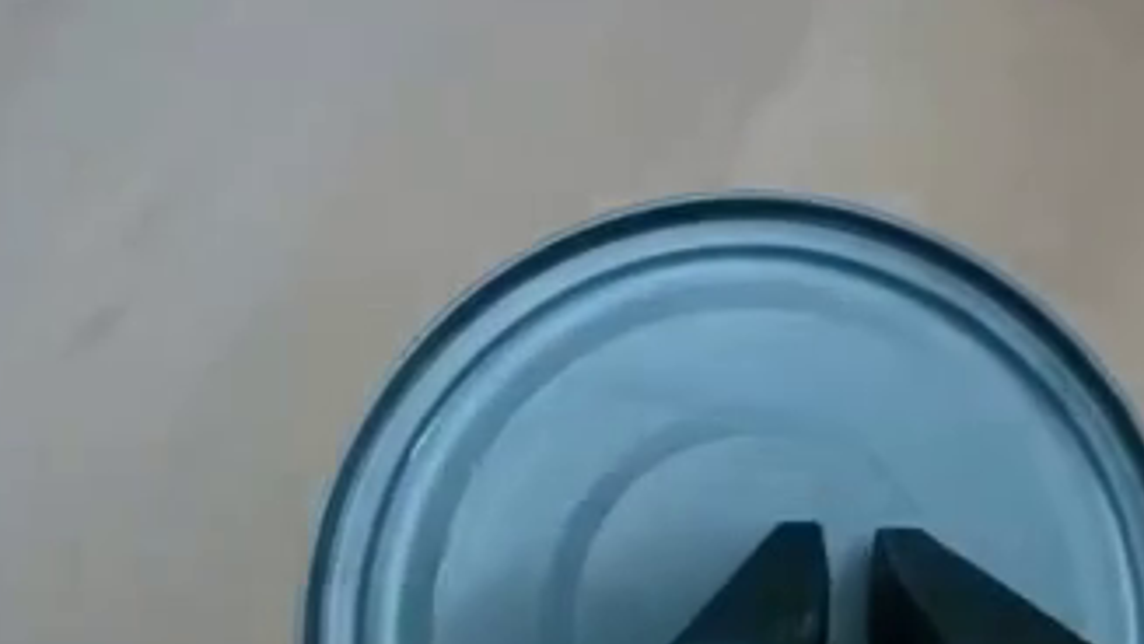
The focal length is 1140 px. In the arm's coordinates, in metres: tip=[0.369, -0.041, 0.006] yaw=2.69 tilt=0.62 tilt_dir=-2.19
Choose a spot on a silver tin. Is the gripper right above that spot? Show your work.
Silver tin: pixel (666, 463)
Going straight down, the gripper lands at: (784, 602)
Offset right in the picture ≈ -0.013 m
Offset up in the picture ≈ 0.017 m
Picture right, in the arm's axes = (cos(yaw), sin(yaw)) = (cos(2.69), sin(2.69)) = (-0.900, 0.436)
Picture up, in the arm's axes = (-sin(yaw), cos(yaw)) = (-0.436, -0.900)
Move = offset right × picture right + offset up × picture up = -0.013 × (-0.900, 0.436) + 0.017 × (-0.436, -0.900) = (0.004, -0.021) m
Goal = tip + move = (0.369, -0.041) + (0.004, -0.021) = (0.373, -0.062) m
Length of the move = √(0.004² + (-0.021)²) = 0.021 m
Lined up (within 0.02 m)? 0.021 ≥ 0.02, so no
